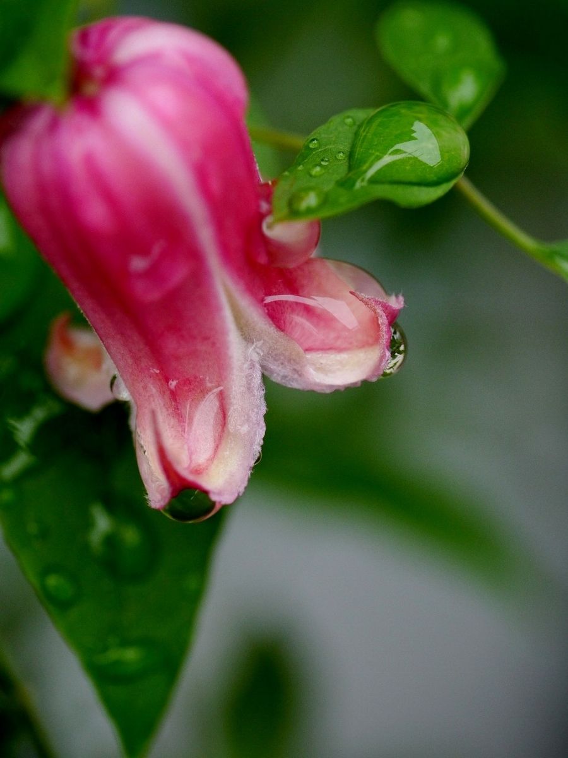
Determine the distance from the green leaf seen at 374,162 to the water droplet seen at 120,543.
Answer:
about 3.5 centimeters
